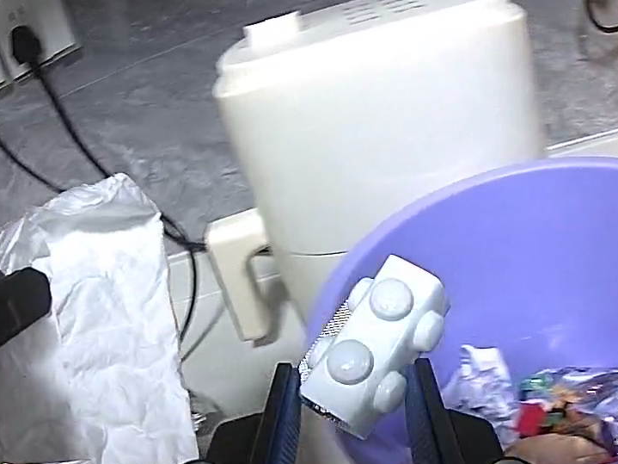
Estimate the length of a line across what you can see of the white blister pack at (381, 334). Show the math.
Physical size ≈ 4.3 cm
Edge pixels: (328, 418), (423, 269)
Size in the image = √((423 − 328)² + (418 − 269)²) = 177 px
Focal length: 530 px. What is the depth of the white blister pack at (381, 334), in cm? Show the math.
Depth = focal length × physical size / size in the image = 530 × 4.3 / 177 = 12.9 cm
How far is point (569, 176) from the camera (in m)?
0.26
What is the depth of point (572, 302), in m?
0.29
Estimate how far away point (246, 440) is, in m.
0.09
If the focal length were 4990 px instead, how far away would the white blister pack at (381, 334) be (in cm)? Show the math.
Depth = focal length × physical size / size in the image = 4990 × 4.3 / 177 = 121.2 cm
